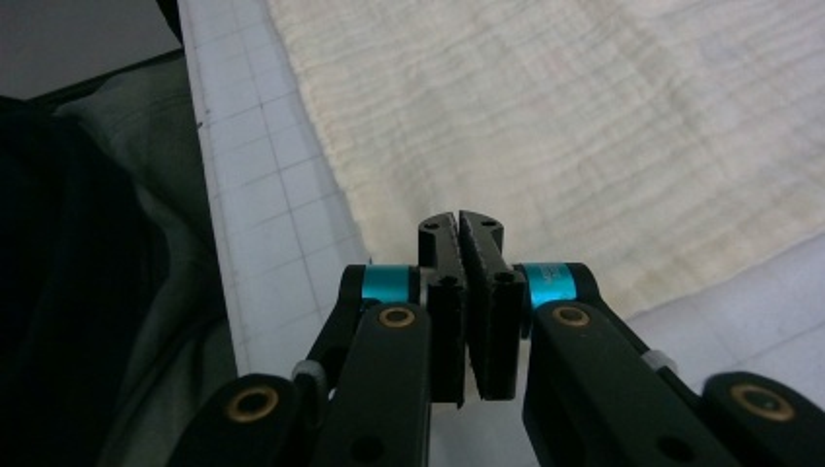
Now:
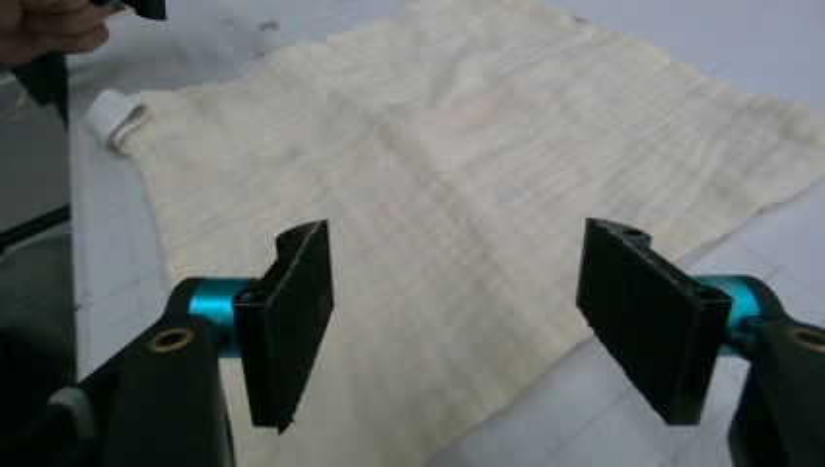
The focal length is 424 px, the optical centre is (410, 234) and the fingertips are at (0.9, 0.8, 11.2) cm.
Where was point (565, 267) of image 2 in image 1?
[798, 146]
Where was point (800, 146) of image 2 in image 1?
out of view
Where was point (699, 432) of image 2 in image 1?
out of view
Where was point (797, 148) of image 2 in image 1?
out of view
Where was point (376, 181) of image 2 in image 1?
[548, 23]
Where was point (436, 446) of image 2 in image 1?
[640, 307]
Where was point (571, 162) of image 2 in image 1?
[807, 25]
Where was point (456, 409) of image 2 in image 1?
[659, 275]
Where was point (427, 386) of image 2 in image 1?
[608, 248]
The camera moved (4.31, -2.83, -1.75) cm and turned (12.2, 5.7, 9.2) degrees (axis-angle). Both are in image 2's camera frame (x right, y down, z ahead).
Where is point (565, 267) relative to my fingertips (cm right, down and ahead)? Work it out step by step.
In image 1: (798, 146)
Lens distortion: small
Without the rotation = (798, 146) rotated by (-12.2, -5.7, -9.2) degrees = (706, 189)
Shift in x = 706 - 565 = 141 px
Pixels from centre = 706 - 410 = 296 px
Depth = (focal length * move right - pixels from centre * move ahead) / shift = (424 * 4.31 - 296 * (-1.75)) / 141 = (1827.44 - (-518)) / 141 = 2345.44 / 141 = 16.6 cm
Right of the camera = (x - centre x) * depth / focal length = (565 - 410) * 16.6 / 424 = 6.1 cm
Down from the camera = (y - centre y) * depth / focal length = (267 - 234) * 16.6 / 424 = 1.3 cm
From the fingertips = (right, down, depth) - fingertips = (6.1, 1.3, 16.6) - (0.9, 0.8, 11.2) = (5.2, 0.5, 5.4) cm
Would closing now pinch that exact spot? no
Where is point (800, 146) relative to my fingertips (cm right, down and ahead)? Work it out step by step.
In image 1: out of view, so can't triangulate
Estimated depth: about 18.7 cm
Right of the camera: about 17.4 cm
Down from the camera: about -3.9 cm
From the fingertips = (right, down, depth) - fingertips = (17.4, -3.9, 18.7) - (0.9, 0.8, 11.2) = (16.5, -4.7, 7.5) cm
Would closing now pinch that exact spot? no
